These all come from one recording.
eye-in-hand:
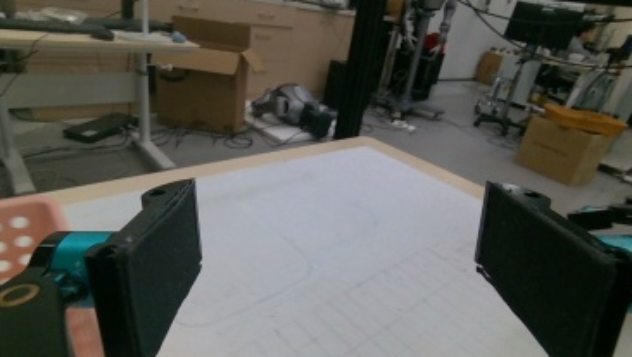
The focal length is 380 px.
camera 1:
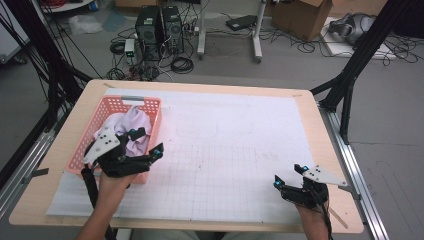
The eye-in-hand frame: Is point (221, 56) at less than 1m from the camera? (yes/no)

no

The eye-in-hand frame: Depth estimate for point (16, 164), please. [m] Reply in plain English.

Point (16, 164) appears at a camera distance of 1.54m.

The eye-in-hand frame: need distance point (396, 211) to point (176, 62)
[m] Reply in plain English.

The real-world distance between point (396, 211) and point (176, 62) is approximately 1.95m.

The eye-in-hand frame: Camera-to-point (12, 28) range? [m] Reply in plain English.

Point (12, 28) sits 1.29m from the camera.

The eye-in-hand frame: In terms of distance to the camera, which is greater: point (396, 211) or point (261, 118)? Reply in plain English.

Seen from the camera, of point (396, 211) and point (261, 118) the further one is point (261, 118).

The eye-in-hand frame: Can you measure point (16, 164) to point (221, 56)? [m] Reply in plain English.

The vector from point (16, 164) to point (221, 56) has a length of 1.16m.

